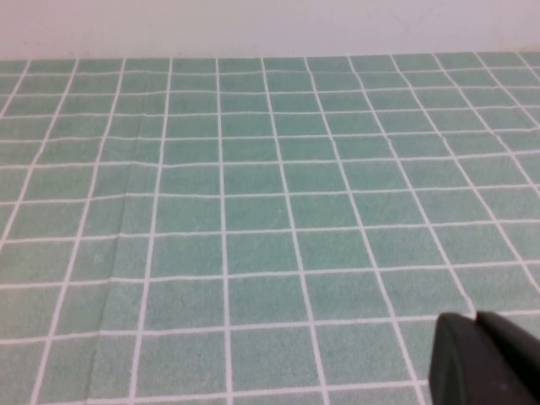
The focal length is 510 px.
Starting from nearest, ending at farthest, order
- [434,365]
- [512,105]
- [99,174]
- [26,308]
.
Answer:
1. [434,365]
2. [26,308]
3. [99,174]
4. [512,105]

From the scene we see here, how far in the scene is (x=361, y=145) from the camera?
434 millimetres

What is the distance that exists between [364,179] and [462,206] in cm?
7.4

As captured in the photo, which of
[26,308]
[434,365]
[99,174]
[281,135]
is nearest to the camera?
[434,365]

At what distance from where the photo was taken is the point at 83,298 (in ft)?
0.980

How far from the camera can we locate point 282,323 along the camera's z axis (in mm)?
290

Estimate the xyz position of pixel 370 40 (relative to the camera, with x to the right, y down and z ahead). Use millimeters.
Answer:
(119, -185, 566)

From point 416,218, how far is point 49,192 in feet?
0.864

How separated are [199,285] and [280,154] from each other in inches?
6.02

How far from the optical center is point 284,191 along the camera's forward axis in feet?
1.254

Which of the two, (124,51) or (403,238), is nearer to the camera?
(403,238)

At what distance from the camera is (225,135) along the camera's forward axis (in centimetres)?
43.8

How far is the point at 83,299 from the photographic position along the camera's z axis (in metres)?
0.297

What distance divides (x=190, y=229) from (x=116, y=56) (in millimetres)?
285

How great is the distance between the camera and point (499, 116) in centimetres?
47.7

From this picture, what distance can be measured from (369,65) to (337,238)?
27.7 centimetres

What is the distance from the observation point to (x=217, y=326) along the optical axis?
0.939ft

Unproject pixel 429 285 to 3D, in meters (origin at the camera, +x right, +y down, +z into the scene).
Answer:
(0.103, 0.048, 0.316)

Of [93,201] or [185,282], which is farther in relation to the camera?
[93,201]

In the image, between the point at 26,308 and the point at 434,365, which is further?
the point at 26,308

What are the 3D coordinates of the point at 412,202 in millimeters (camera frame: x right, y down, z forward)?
(110, -4, 377)

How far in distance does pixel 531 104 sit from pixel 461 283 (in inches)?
10.54

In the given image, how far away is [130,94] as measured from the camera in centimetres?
48.4
